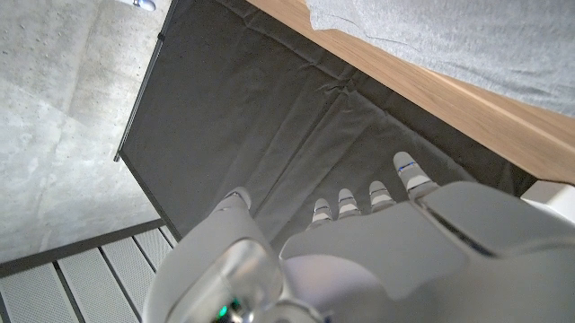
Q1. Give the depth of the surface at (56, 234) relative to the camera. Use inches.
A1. Around 46.0 inches.

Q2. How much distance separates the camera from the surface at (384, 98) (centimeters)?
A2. Around 49.6 centimeters.

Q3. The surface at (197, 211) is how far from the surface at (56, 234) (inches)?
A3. Around 43.8 inches.

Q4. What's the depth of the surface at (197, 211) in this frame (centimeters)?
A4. Around 75.4 centimeters.

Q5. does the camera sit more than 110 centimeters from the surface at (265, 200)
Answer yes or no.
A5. No.

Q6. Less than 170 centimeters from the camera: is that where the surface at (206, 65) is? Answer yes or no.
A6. Yes.

